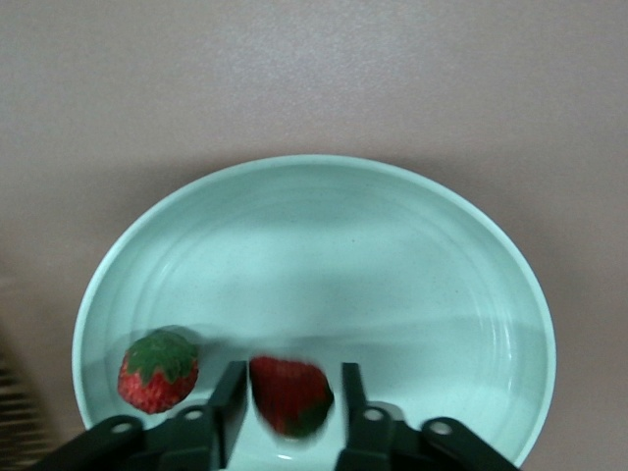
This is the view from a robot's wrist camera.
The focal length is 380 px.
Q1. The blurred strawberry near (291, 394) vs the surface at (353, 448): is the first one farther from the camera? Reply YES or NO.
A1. YES

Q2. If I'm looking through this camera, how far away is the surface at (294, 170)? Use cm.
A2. 13.9 cm

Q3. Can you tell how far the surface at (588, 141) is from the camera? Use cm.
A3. 15.3 cm

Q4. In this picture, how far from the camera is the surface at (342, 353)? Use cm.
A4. 17.8 cm

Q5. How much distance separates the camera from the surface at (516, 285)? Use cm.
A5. 15.1 cm

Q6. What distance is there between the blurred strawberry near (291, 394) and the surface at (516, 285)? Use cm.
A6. 9.8 cm

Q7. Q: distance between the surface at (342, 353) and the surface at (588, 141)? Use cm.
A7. 13.7 cm

